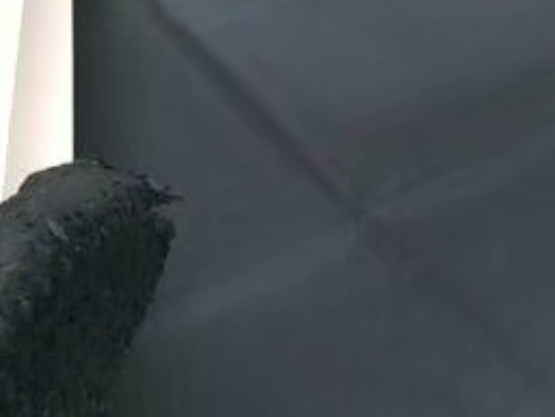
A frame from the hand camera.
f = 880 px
From the camera's viewpoint, the farther of the spot at column 119, row 286 and the spot at column 549, row 63 is the spot at column 549, row 63.
The spot at column 350, row 307 lies at roughly 27.8 cm from the camera.
Along the camera's viewing axis, the spot at column 93, row 230 is 8.4 cm out.
The camera sees the spot at column 411, row 124 at a depth of 35.4 cm.
The camera depth at the spot at column 478, row 238 is 29.1 cm.
Along the camera's viewing axis, the spot at column 491, row 273 is 27.6 cm out.
The distance from the spot at column 119, row 286 to the spot at column 93, row 230 is 0.8 cm.
